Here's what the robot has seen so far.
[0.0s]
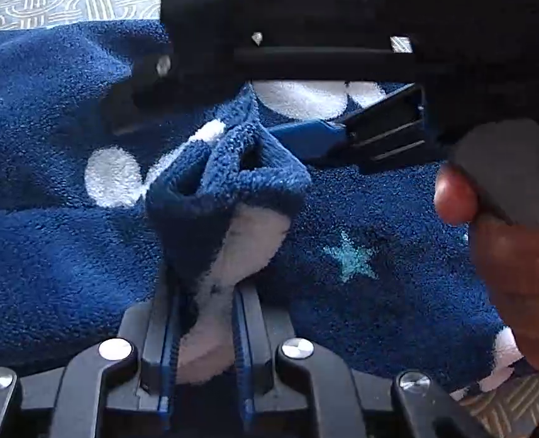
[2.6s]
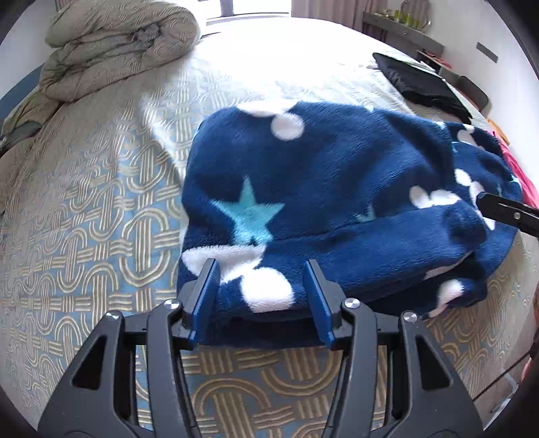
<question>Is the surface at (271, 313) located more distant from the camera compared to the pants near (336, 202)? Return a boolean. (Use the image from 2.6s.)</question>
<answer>false</answer>
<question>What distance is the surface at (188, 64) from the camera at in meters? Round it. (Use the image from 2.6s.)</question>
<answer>Around 0.43 metres.</answer>
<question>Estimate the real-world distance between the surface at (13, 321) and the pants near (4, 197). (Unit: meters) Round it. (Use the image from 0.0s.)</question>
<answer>Around 0.05 metres, point to point.</answer>
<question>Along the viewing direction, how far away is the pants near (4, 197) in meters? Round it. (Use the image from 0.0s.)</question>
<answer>About 0.12 metres.</answer>
